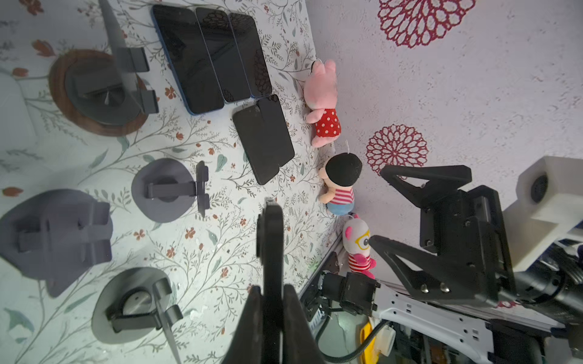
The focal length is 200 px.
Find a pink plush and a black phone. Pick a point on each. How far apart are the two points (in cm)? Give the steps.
Pink plush: at (320, 89), depth: about 51.0 cm
Black phone: at (213, 19), depth: about 35.6 cm
Offset in the image plane: about 22.7 cm
Depth offset = 51.0 - 35.6 = 15.4 cm
Straight-line distance = sqrt(offset in the image plane^2 + depth offset^2) = sqrt(22.7^2 + 15.4^2) = 27.4 cm
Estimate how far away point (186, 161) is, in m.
0.320
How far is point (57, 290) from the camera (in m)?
0.138
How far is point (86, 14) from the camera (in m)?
0.240
